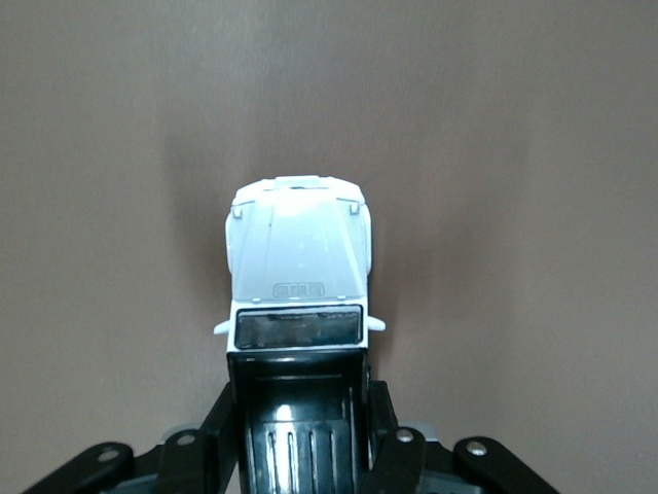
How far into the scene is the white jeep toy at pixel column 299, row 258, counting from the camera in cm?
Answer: roughly 13.1 centimetres
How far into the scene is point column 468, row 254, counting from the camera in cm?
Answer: roughly 16.7 centimetres
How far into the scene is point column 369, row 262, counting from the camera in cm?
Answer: roughly 15.4 centimetres
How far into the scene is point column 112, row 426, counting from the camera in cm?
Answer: roughly 17.2 centimetres
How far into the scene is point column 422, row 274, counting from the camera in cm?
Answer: roughly 16.8 centimetres
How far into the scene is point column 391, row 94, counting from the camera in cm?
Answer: roughly 15.3 centimetres
